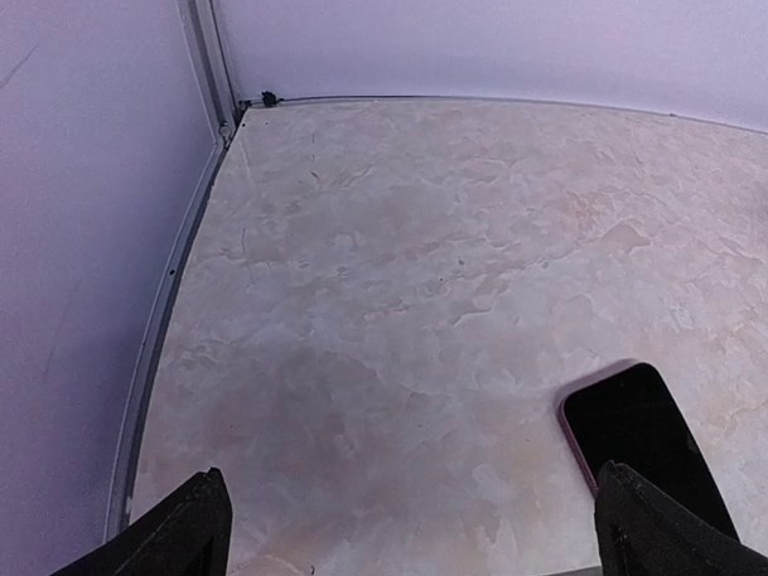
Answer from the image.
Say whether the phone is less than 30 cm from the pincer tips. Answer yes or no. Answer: Yes
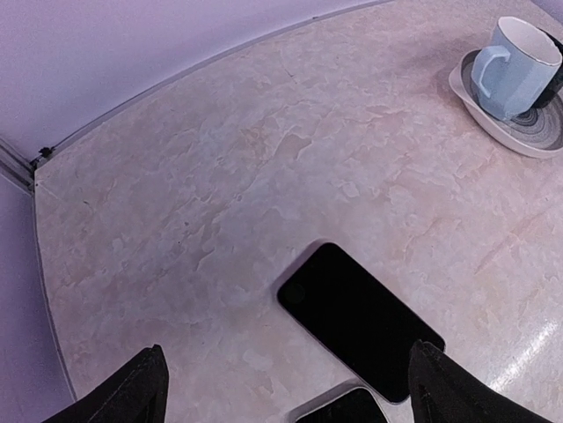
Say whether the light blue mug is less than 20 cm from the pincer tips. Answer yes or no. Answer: No
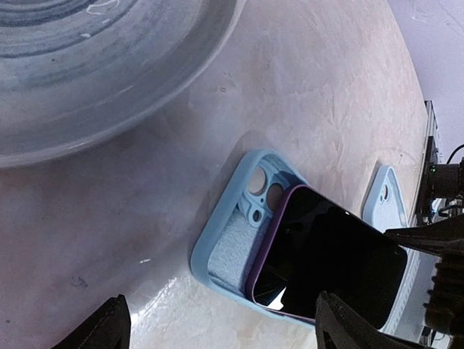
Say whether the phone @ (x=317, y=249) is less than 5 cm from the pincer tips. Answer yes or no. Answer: No
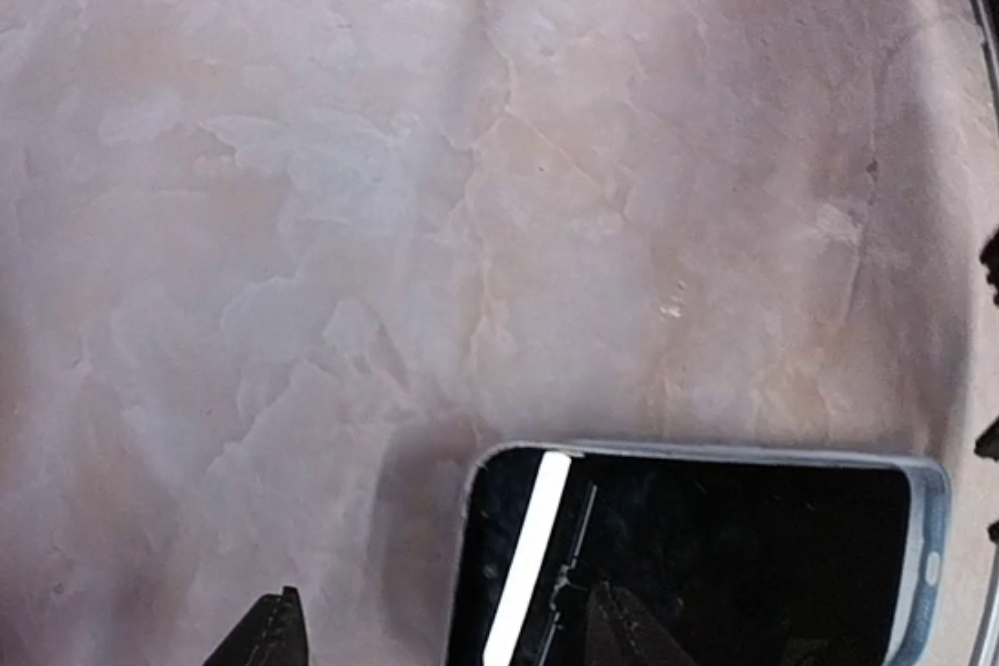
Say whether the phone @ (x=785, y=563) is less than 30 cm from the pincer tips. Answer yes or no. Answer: Yes
